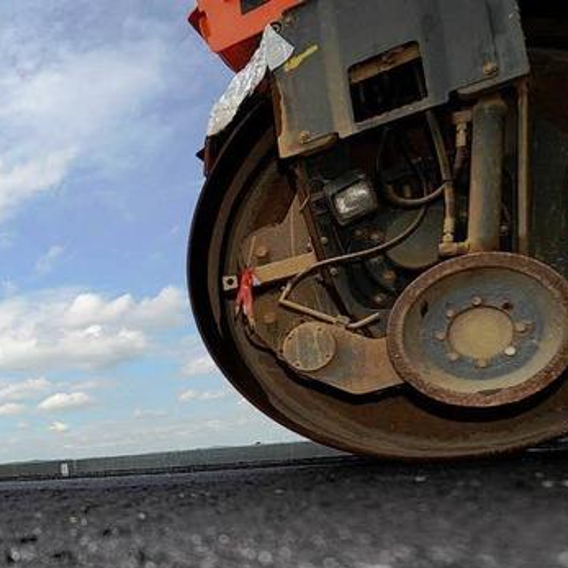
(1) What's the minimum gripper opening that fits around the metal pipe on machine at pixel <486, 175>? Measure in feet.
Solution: 0.2 ft
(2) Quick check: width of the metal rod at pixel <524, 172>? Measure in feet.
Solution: 0.1 ft
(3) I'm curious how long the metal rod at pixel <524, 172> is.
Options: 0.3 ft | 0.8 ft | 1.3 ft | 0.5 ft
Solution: 1.3 ft
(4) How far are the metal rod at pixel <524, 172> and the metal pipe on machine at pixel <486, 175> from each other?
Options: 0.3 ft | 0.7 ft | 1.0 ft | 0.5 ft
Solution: 0.3 ft
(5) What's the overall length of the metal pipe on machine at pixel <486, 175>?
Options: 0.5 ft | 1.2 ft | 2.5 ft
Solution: 1.2 ft
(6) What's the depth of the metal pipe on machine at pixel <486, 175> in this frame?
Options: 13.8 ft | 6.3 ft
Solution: 6.3 ft
